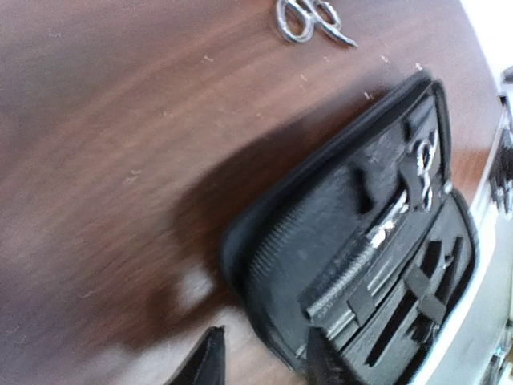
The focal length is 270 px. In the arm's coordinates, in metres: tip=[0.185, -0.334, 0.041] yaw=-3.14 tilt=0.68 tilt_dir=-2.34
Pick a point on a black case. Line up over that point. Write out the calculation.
Black case: at (345, 252)
Spot straight below the gripper: (230, 310)
Gap right in the picture ≈ 0.057 m
Gap up in the picture ≈ 0.028 m
Picture right, in the arm's axes = (cos(yaw), sin(yaw)) = (cos(-3.14), sin(-3.14)) = (-1.000, -0.002)
Picture up, in the arm's axes = (-sin(yaw), cos(yaw)) = (0.002, -1.000)
Move = gap right × picture right + gap up × picture up = 0.057 × (-1.000, -0.002) + 0.028 × (0.002, -1.000) = (-0.057, -0.028) m
Target = tip + move = (0.185, -0.334) + (-0.057, -0.028) = (0.128, -0.362) m
Distance to move = √((-0.057)² + (-0.028)²) = 0.064 m
Lined up to begin with (within 0.02 m)? 0.064 ≥ 0.02, so no
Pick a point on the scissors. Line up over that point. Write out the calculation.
Scissors: at (303, 10)
Spot straight below the gripper: (230, 310)
Gap right in the picture ≈ 0.040 m
Gap up in the picture ≈ 0.176 m
Picture right, in the arm's axes = (cos(yaw), sin(yaw)) = (cos(-3.14), sin(-3.14)) = (-1.000, -0.002)
Picture up, in the arm's axes = (-sin(yaw), cos(yaw)) = (0.002, -1.000)
Move = gap right × picture right + gap up × picture up = 0.040 × (-1.000, -0.002) + 0.176 × (0.002, -1.000) = (-0.040, -0.176) m
Target = tip + move = (0.185, -0.334) + (-0.040, -0.176) = (0.145, -0.510) m
Distance to move = √((-0.040)² + (-0.176)²) = 0.180 m
Lined up to begin with (within 0.02 m)? 0.180 ≥ 0.02, so no
